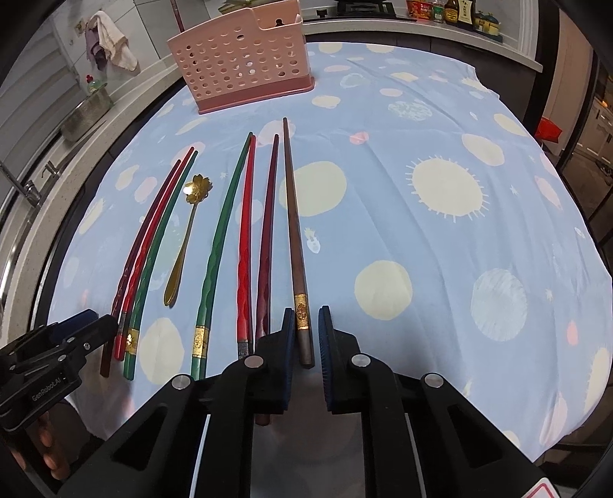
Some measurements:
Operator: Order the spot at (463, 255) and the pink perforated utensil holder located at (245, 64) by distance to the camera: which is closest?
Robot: Looks like the spot at (463, 255).
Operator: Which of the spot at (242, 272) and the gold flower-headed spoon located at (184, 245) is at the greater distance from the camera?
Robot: The more distant is the gold flower-headed spoon located at (184, 245).
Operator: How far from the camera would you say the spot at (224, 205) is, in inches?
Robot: Approximately 6.8 inches.
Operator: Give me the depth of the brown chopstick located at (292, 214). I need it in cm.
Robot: Roughly 16.2 centimeters from the viewpoint.
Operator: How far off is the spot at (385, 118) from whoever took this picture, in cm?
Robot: The camera is 20.4 centimeters from the spot at (385, 118).
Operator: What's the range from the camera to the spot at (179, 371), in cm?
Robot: Roughly 12.0 centimeters from the viewpoint.
